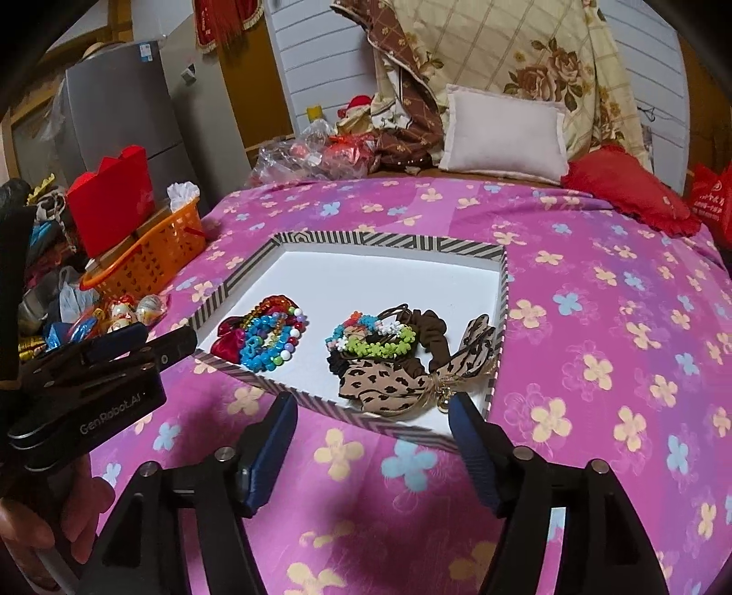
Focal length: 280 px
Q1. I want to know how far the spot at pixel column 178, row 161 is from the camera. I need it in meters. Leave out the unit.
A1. 0.978

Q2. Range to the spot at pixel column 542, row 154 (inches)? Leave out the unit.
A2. 23.6

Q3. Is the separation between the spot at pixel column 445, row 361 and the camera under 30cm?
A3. yes

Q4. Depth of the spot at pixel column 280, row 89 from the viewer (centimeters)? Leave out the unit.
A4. 89.3

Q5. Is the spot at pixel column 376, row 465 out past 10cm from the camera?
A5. yes

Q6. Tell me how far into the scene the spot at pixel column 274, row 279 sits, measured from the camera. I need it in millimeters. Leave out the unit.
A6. 381

